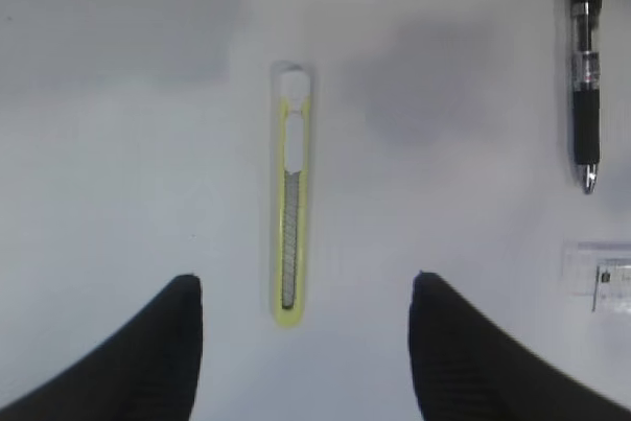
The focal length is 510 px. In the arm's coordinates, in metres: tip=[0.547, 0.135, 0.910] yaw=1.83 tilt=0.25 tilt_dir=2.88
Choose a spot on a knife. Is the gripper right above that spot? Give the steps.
Knife: pixel (291, 197)
Going straight down, the gripper lands at: (268, 195)
Offset right in the picture ≈ 0.012 m
Offset up in the picture ≈ -0.001 m
Picture right, in the arm's axes = (cos(yaw), sin(yaw)) = (cos(1.83), sin(1.83)) = (-0.256, 0.967)
Picture up, in the arm's axes = (-sin(yaw), cos(yaw)) = (-0.967, -0.256)
Move = offset right × picture right + offset up × picture up = 0.012 × (-0.256, 0.967) + (-0.001) × (-0.967, -0.256) = (-0.002, 0.012) m
Target = tip + move = (0.547, 0.135) + (-0.002, 0.012) = (0.545, 0.147) m
Distance to move = √((-0.002)² + 0.012²) = 0.012 m
Lined up (within 0.02 m)? 0.012 < 0.02, so yes
